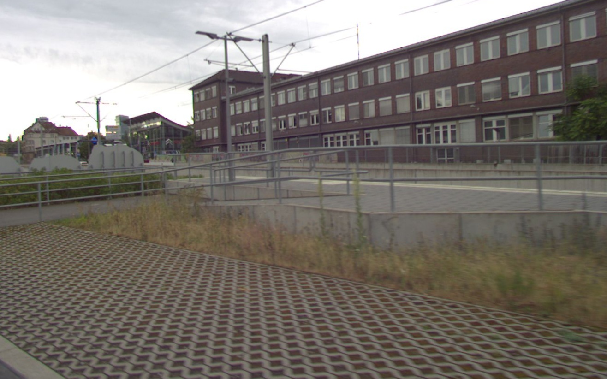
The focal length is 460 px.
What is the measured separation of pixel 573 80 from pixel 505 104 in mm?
6651

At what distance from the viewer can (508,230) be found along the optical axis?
6.10 meters

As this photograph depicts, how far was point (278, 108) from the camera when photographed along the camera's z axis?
7140 centimetres

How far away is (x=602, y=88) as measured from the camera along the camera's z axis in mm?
36315

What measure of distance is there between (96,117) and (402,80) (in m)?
33.0

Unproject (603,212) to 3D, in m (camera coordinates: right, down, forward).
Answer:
(3.77, 0.27, 5.95)

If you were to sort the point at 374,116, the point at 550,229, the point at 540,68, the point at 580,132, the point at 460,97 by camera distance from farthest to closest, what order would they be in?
the point at 374,116, the point at 460,97, the point at 540,68, the point at 580,132, the point at 550,229

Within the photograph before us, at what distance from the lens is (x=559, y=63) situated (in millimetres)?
38731

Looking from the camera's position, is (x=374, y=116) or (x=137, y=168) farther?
(x=374, y=116)

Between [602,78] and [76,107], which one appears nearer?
[602,78]

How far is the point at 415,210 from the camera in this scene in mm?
6468

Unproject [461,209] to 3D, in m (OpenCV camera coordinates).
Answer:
(2.21, 0.26, 6.54)

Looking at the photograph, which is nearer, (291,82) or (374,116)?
(374,116)

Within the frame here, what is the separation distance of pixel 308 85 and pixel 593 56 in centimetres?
3645

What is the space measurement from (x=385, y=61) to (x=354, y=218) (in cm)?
5036

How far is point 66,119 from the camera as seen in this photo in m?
43.1

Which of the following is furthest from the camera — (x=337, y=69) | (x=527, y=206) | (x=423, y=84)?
(x=337, y=69)

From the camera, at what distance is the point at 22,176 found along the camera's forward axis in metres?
16.2

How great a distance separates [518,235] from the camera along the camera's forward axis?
6.11 metres

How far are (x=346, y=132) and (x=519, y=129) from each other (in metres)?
22.2

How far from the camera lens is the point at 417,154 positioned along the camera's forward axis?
167 ft

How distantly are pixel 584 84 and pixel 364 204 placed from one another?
119ft

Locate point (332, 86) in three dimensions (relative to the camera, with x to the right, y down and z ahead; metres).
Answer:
(3.91, -13.51, 61.33)
